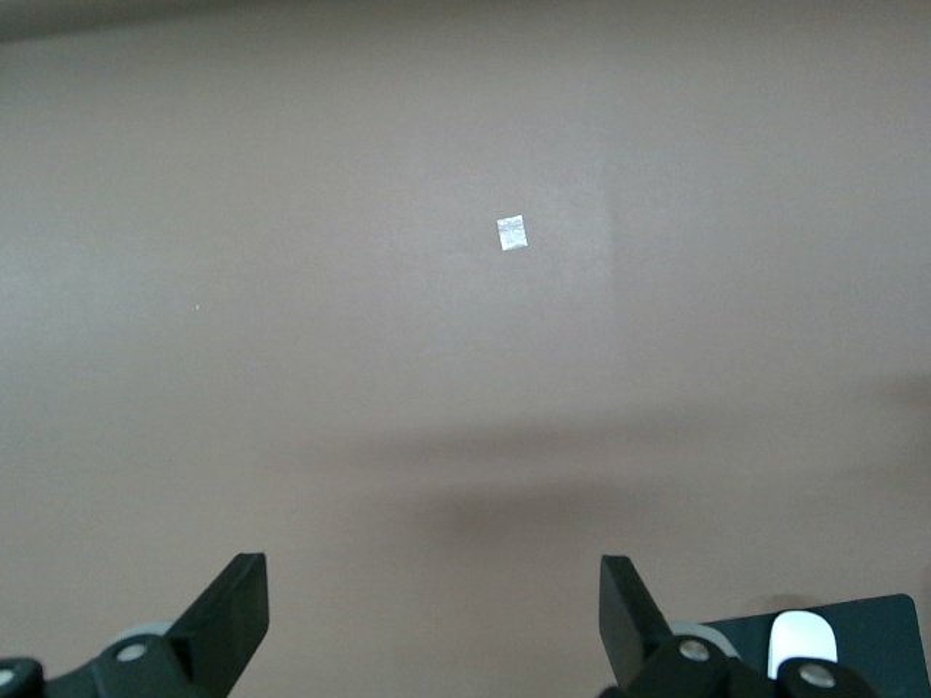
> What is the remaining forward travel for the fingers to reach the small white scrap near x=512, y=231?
Around 15.1 inches
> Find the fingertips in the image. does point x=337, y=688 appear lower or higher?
Lower
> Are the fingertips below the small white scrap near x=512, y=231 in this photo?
Yes
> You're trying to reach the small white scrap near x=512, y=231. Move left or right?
Right
